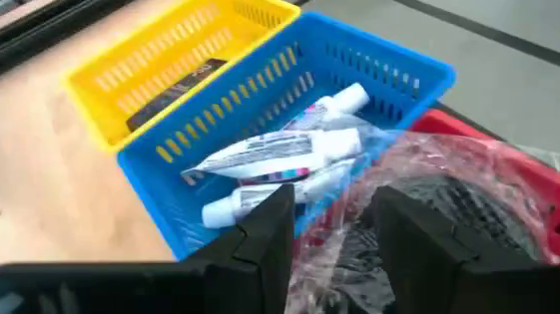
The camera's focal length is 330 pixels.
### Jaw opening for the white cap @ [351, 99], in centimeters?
1.9 cm

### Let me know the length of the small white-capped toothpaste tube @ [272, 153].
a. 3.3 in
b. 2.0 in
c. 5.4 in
a. 3.3 in

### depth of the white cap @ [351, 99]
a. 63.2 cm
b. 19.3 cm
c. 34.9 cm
b. 19.3 cm

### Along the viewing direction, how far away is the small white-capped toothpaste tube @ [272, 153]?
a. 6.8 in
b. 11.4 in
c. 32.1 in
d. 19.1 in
a. 6.8 in

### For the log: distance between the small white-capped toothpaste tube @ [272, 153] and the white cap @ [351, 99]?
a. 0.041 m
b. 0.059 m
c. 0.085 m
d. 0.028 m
b. 0.059 m

